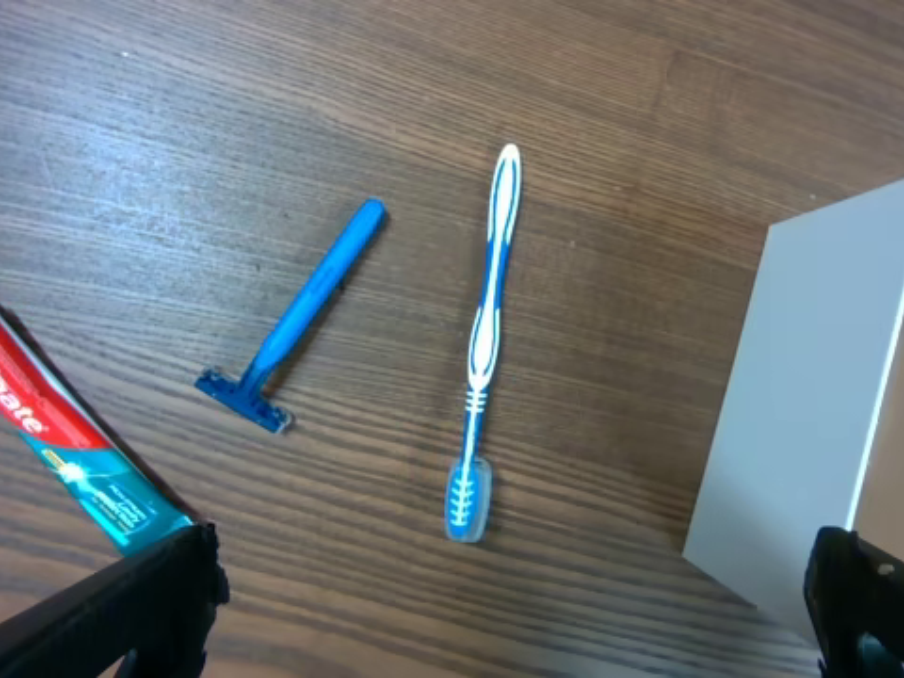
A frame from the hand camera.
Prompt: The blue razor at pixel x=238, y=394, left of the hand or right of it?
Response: left

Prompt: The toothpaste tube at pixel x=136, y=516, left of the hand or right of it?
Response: left

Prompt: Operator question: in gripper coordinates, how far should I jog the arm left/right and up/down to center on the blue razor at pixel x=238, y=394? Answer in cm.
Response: left by 11.9 cm, down by 6.3 cm

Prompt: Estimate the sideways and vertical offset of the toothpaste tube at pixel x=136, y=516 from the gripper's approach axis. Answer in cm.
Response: left by 15.8 cm, down by 10.5 cm

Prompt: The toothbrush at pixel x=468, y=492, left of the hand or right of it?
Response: left

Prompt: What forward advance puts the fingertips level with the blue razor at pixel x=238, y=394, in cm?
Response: 15.3 cm

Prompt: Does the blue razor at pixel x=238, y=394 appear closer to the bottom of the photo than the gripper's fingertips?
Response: no

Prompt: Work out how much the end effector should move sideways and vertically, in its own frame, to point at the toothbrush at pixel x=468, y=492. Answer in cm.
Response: left by 2.1 cm, down by 10.8 cm

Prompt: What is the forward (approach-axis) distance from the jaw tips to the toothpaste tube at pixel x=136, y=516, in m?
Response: 0.124 m

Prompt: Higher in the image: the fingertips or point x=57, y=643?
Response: the fingertips

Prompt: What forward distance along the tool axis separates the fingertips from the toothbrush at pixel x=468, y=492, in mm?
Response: 144 mm

